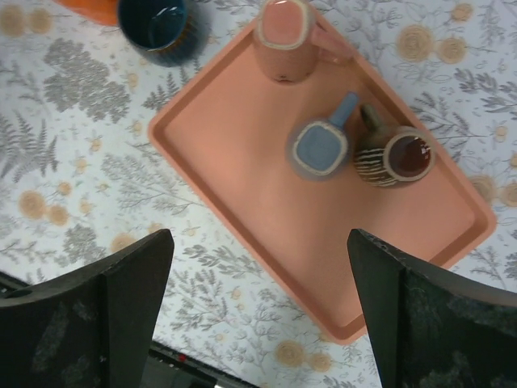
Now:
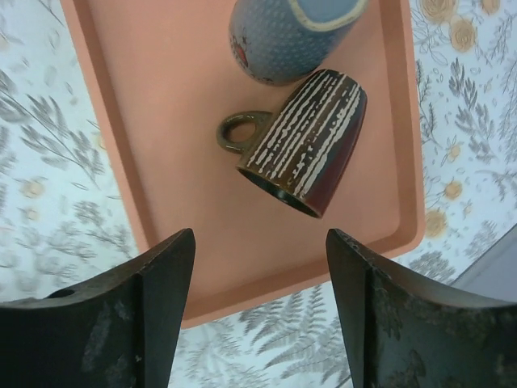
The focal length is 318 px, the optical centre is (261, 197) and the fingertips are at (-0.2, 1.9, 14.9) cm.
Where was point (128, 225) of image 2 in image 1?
[286, 293]
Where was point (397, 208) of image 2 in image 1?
[466, 204]
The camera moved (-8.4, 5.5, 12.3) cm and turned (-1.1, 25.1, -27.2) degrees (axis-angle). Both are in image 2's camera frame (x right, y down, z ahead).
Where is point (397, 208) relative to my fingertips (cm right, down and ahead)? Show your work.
Match in image 1: (466, 204)
Lens distortion: small
With the camera's turn undone = (466, 204) rotated by (1.1, -25.1, 27.2) degrees = (288, 247)
Disparity in x = 288 - 397 = -109 px
Pixels from centre = 288 - 261 = 27 px
Depth = (focal length × move right - pixels from centre × move ahead) / disparity = (318 × (-8.4) - 27 × 12.3) / (-109) = (-2671.2 - 332.1) / (-109) = -3003.3 / (-109) = 27.6 cm
Right of the camera = (x - centre x) × depth / focal length = (397 - 261) × 27.6 / 318 = 11.8 cm
Down from the camera = (y - centre y) × depth / focal length = (208 - 197) × 27.6 / 318 = 1.0 cm
Offset = (right, down, depth) - fingertips = (11.8, 1.0, 27.6) - (-0.2, 1.9, 14.9) = (12.0, -0.9, 12.7) cm
Between the fingers? no
